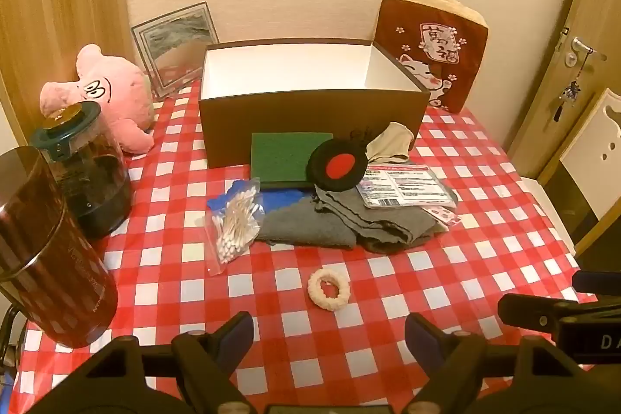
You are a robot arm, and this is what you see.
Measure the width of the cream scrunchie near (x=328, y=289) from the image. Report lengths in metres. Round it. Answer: Somewhere near 0.05 metres.
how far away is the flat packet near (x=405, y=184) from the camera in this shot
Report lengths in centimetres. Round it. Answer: The camera is 43 centimetres from the flat packet near (x=405, y=184).
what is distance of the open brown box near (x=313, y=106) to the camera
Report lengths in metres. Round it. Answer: The depth is 0.42 metres.
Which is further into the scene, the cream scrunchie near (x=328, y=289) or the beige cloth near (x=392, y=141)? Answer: Probably the beige cloth.
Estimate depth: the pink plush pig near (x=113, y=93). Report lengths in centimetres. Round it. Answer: It's about 37 centimetres away.
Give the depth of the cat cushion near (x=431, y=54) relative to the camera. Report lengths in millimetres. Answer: Somewhere near 564 millimetres.
